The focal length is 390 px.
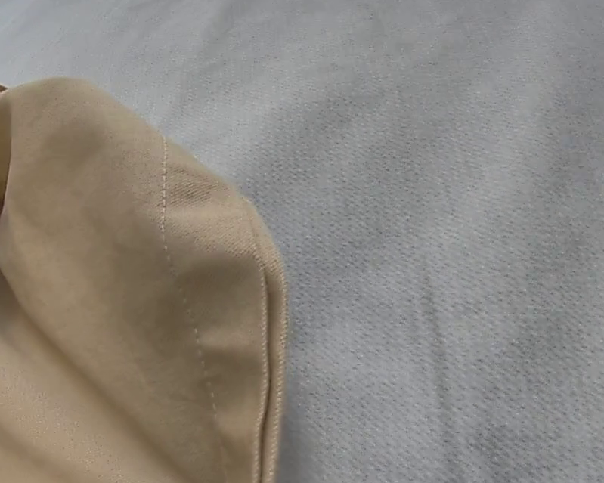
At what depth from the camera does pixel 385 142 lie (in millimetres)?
136

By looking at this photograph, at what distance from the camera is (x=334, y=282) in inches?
4.62

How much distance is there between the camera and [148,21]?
0.215 meters

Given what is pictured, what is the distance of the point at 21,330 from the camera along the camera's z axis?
0.384ft

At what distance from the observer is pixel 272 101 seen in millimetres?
157

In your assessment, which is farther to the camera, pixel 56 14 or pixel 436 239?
pixel 56 14

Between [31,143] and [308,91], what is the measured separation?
0.102m

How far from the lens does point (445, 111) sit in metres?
0.136

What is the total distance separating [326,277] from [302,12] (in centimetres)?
13.6

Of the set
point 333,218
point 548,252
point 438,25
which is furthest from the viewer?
point 438,25

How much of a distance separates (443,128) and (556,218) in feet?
0.153

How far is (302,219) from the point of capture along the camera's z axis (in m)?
0.129

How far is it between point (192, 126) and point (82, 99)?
2.54 inches

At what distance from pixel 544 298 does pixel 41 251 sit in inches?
5.70

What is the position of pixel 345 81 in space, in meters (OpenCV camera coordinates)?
(0.018, -0.063, 0.153)

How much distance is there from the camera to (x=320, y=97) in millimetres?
152

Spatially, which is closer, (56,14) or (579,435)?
(579,435)

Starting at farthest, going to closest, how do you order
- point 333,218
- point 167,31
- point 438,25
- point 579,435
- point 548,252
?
point 167,31
point 438,25
point 333,218
point 548,252
point 579,435

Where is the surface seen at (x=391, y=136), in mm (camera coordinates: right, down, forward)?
(31, -36, 136)

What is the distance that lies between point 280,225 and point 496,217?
0.219 ft

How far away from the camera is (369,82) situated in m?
0.150

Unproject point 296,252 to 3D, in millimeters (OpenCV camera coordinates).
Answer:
(-2, 3, 124)

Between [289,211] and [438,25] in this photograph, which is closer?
[289,211]
